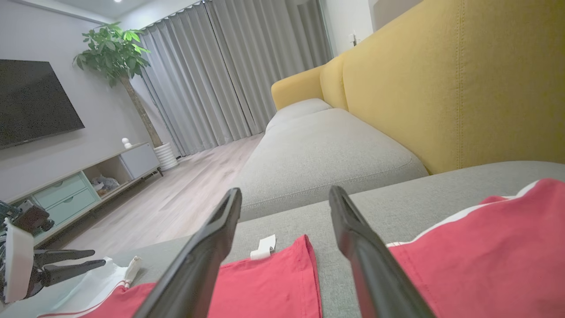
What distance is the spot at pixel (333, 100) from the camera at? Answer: Close to 1.8 m.
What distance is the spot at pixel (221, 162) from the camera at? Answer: Close to 2.5 m.
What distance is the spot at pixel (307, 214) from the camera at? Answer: Close to 0.4 m.
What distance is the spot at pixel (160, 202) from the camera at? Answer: Close to 1.9 m.
